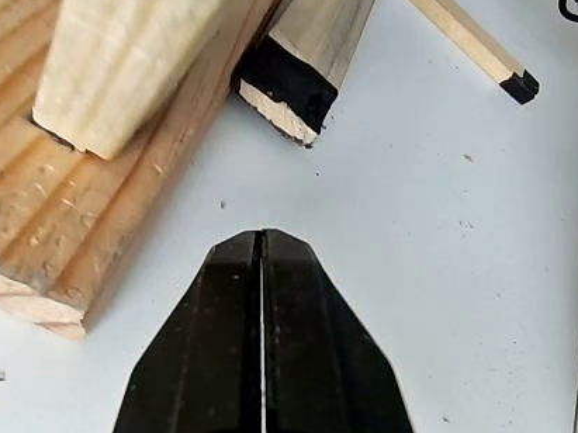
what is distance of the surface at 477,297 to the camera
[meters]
The camera is 0.185 m from the surface at 477,297.
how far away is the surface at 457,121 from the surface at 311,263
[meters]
0.199 m
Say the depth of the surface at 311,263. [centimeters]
About 7.7 cm from the camera.
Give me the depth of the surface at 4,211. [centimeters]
It's roughly 9.3 cm from the lens.
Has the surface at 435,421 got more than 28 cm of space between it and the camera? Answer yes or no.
No.
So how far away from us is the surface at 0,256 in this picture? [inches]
Somewhere near 3.5 in.
